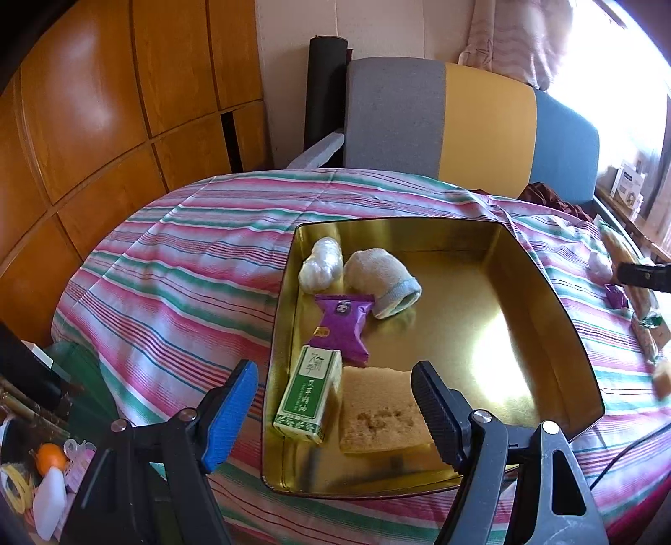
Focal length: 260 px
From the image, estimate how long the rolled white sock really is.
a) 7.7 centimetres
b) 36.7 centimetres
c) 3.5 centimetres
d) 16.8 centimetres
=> a
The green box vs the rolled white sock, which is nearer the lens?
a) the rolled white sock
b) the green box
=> b
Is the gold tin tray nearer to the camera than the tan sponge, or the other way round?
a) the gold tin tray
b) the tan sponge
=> b
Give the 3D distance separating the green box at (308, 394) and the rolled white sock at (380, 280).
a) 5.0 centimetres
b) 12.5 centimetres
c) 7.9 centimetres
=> b
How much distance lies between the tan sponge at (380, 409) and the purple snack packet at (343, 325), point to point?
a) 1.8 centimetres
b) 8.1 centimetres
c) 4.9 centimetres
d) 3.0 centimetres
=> b
